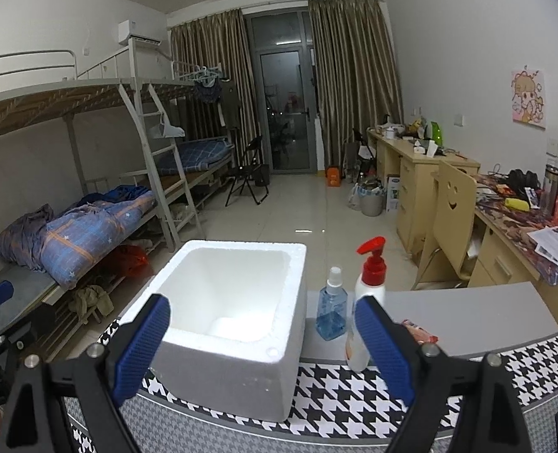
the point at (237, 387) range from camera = 21 centimetres.
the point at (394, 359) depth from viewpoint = 7 centimetres.
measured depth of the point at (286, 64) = 326 centimetres.
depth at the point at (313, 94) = 337 centimetres.
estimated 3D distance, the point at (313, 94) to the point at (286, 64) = 62 centimetres.
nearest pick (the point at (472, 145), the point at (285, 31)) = The point at (472, 145).
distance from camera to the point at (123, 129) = 249 centimetres.
